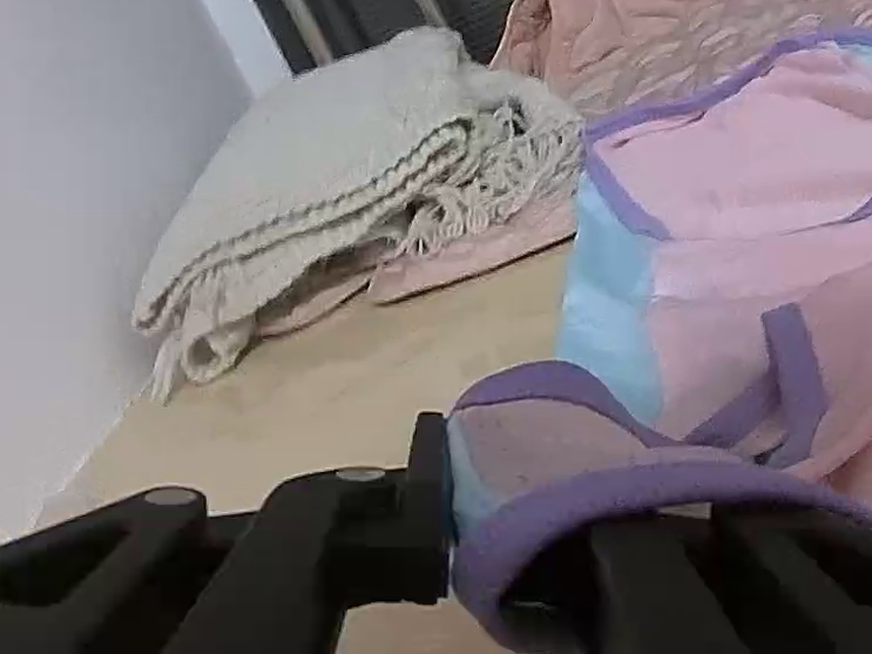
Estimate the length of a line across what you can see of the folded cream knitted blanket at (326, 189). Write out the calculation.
Real size ≈ 32.0 cm
Edge pixels: (138, 289), (531, 81)
Size in pixels = sqrt((531 - 138)^2 + (289 - 81)^2) = 445 px
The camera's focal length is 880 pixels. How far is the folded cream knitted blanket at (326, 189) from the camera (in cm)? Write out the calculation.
Depth = focal length * real size / size in pixels = 880 * 32.0 / 445 = 63.3 cm
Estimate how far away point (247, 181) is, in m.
0.64
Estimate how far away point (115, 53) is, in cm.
81.5
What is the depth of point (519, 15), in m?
0.91
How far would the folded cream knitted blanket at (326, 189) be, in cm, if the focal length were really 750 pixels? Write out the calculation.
Depth = focal length * real size / size in pixels = 750 * 32.0 / 445 = 53.9 cm
